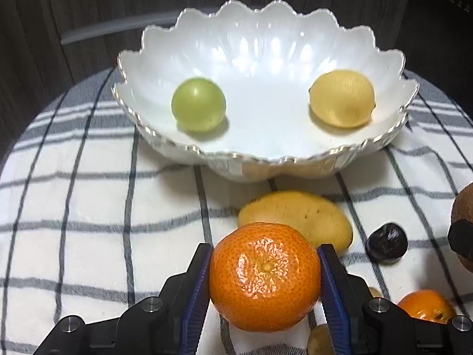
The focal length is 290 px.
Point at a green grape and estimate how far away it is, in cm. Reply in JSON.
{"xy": [198, 104], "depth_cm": 22.6}
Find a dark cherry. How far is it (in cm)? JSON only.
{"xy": [385, 242], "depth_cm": 18.5}
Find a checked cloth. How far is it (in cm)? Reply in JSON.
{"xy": [81, 234], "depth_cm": 19.0}
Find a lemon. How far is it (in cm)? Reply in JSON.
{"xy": [342, 98], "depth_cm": 23.6}
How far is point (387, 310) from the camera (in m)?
0.069
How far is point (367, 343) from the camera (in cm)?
6.2
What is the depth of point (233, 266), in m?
0.097
